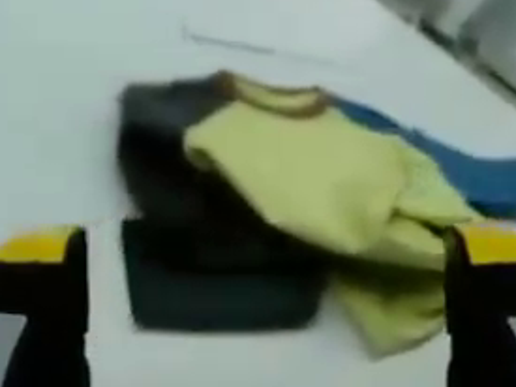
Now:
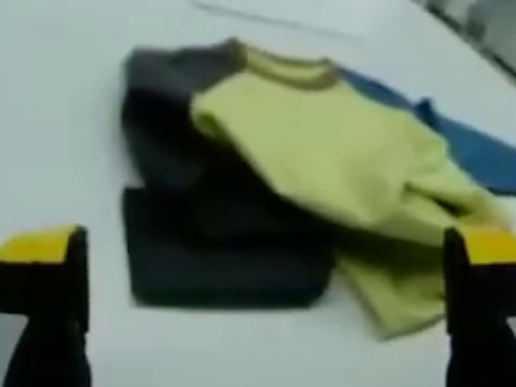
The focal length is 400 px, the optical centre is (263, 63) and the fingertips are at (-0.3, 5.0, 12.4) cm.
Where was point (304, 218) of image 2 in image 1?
[295, 247]
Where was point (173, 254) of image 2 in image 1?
[169, 281]
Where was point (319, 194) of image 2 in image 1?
[309, 222]
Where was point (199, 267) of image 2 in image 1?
[195, 294]
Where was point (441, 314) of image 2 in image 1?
[435, 328]
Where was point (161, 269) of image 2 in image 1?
[158, 296]
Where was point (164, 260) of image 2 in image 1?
[161, 287]
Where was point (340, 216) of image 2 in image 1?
[329, 244]
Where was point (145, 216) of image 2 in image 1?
[142, 246]
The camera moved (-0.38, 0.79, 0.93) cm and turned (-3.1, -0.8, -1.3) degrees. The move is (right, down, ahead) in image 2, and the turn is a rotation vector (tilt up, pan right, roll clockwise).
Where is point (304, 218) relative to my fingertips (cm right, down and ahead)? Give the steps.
Same point in image 1: (295, 247)
Lens distortion: too large to triangulate
Depth by eye ≈ 21.6 cm
Right of the camera ≈ 2.4 cm
Down from the camera ≈ 8.9 cm
Offset = (right, down, depth) - fingertips = (2.4, 8.9, 21.6) - (-0.3, 5.0, 12.4) = (2.7, 3.9, 9.2) cm
Between the fingers? no
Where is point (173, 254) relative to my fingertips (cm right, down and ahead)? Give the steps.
Same point in image 1: (169, 281)
Lens distortion: too large to triangulate
Depth by eye ≈ 17.8 cm
Right of the camera ≈ -4.4 cm
Down from the camera ≈ 9.5 cm
Offset = (right, down, depth) - fingertips = (-4.4, 9.5, 17.8) - (-0.3, 5.0, 12.4) = (-4.1, 4.5, 5.4) cm
Between the fingers? no
